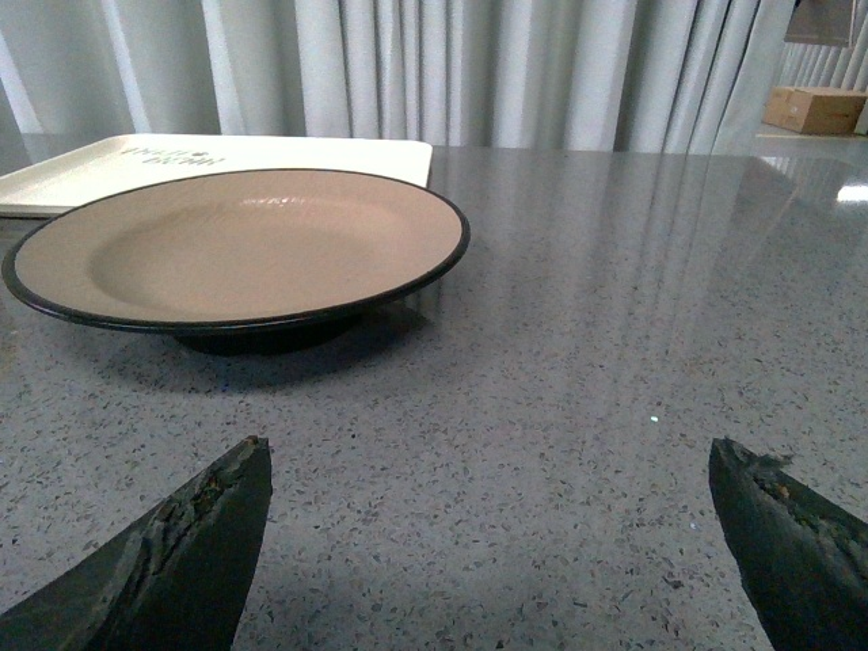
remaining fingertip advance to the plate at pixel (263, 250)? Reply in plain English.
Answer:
The along-axis distance from the fingertips to the plate at pixel (263, 250) works out to 9.2 in.
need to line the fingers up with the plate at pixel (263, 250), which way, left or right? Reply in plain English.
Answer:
To center on the plate at pixel (263, 250), the arm must translate left.
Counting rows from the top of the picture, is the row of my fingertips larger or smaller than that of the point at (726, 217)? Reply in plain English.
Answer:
The row number is larger for the fingertips.
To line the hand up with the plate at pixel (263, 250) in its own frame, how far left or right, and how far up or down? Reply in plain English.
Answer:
In gripper coordinates, pointing the fingers straight at the plate at pixel (263, 250) calls for a shift of 4.4 in left and 2.0 in down.
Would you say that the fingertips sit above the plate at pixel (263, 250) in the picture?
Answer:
No.
